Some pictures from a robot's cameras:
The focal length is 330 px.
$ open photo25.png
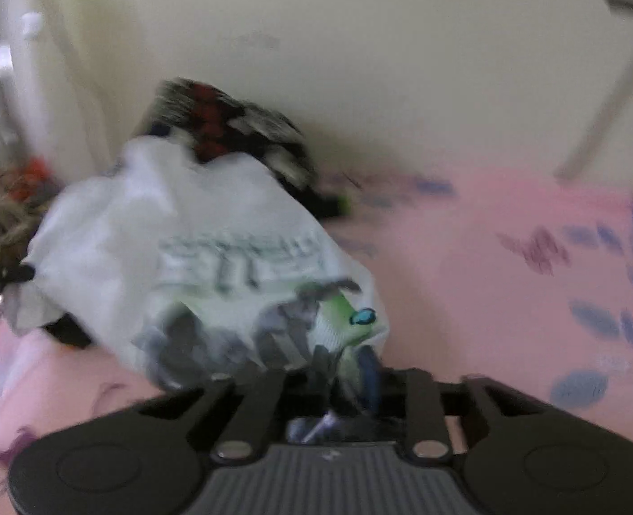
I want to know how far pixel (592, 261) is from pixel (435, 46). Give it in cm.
28.3
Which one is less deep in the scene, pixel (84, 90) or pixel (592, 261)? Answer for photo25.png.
pixel (592, 261)
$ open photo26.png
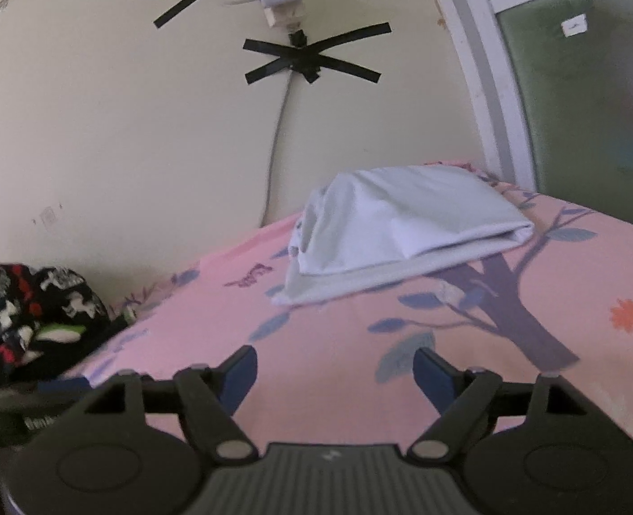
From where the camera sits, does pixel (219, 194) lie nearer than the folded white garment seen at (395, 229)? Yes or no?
No.
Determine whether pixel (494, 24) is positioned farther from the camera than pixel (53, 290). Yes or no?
No.
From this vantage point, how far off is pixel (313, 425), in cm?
16.3
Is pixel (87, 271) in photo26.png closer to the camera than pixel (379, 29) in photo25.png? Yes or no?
No.
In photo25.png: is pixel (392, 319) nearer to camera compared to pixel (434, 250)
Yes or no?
Yes.
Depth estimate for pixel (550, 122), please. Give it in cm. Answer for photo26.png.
34.4
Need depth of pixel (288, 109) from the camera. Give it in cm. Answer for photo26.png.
46.5
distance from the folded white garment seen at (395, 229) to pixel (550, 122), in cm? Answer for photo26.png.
29.7
